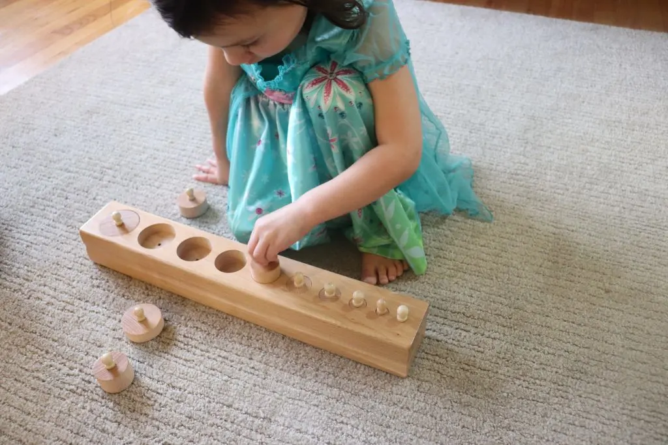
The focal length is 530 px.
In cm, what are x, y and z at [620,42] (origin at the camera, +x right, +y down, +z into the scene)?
(75, -47, 141)

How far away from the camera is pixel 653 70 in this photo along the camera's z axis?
130 cm

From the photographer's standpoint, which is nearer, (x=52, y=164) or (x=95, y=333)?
(x=95, y=333)

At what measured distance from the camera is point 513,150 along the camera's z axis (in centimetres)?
109

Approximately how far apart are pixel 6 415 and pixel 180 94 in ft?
2.63

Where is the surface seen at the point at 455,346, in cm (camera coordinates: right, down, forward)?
(17, 18, 76)

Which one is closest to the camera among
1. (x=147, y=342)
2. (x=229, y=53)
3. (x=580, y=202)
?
(x=229, y=53)

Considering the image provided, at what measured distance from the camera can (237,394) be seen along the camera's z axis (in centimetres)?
71

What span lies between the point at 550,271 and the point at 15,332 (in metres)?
0.82

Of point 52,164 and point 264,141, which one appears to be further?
point 52,164

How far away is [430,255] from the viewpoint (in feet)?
2.90

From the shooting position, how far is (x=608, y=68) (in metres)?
1.31

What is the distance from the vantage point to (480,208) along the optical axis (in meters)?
0.95

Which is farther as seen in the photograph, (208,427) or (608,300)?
(608,300)

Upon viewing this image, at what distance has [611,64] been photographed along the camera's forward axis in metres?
1.32

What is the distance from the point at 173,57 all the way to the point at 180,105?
0.79 ft

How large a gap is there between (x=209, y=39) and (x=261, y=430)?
48 centimetres

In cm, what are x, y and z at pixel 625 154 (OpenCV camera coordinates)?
(58, -14, 107)

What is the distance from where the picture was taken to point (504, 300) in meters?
0.81

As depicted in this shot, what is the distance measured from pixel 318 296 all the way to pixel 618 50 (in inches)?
44.4

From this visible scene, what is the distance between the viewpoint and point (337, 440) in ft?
2.18

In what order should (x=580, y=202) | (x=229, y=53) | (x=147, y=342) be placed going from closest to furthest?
(x=229, y=53), (x=147, y=342), (x=580, y=202)

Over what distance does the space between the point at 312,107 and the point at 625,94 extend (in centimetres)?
85
